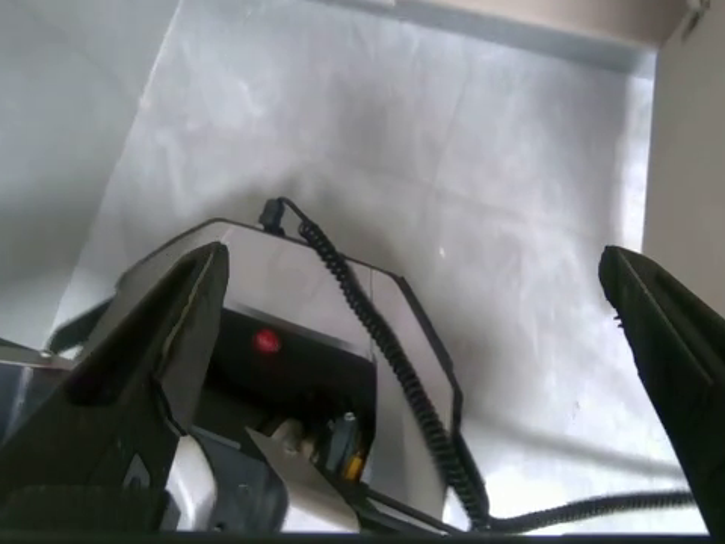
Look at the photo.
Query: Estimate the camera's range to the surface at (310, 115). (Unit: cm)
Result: About 85.7 centimetres.
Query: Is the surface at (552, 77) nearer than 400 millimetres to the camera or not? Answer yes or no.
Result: No.
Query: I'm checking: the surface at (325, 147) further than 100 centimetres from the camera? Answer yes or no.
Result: No.
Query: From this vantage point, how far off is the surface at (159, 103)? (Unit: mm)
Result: About 923 millimetres.
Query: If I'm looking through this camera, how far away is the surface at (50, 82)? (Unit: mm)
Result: About 758 millimetres.
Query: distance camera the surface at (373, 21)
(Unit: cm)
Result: About 84.9 centimetres.
